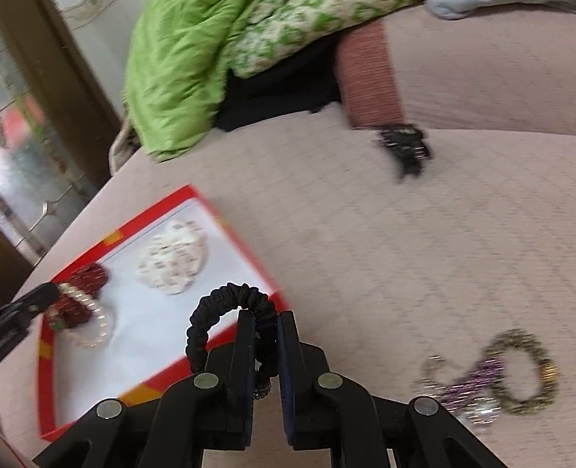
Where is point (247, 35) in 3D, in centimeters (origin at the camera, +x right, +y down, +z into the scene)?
(-6.7, -36.9, 49.3)

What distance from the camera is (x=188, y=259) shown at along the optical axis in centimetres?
29.7

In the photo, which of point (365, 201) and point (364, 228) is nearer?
point (364, 228)

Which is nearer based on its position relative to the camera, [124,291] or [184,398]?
[184,398]

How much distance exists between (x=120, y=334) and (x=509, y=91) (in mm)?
594

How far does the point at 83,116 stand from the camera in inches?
33.90

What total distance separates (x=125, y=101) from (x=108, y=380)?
63.6cm

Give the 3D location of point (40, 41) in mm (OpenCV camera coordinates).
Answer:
(-808, -661, 648)

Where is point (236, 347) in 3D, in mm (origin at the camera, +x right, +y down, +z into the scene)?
(-16, 36, 93)

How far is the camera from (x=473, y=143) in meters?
0.352

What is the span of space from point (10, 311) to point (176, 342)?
0.147m

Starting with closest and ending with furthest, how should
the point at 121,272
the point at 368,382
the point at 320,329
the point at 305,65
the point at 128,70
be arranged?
the point at 368,382, the point at 320,329, the point at 121,272, the point at 305,65, the point at 128,70

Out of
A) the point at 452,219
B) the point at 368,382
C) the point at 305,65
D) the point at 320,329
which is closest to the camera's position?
the point at 368,382

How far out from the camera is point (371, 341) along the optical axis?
0.704ft

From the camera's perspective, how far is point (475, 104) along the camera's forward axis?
37.7 centimetres

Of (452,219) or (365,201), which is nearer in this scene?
(452,219)

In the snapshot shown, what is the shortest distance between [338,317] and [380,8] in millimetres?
442

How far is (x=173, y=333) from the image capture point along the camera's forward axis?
26.2 centimetres

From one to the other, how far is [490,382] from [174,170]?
545 millimetres

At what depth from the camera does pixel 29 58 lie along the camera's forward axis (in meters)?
0.630

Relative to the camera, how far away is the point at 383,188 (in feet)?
1.108

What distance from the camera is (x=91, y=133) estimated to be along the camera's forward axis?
0.900m

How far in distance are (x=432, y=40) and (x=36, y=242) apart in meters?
1.124
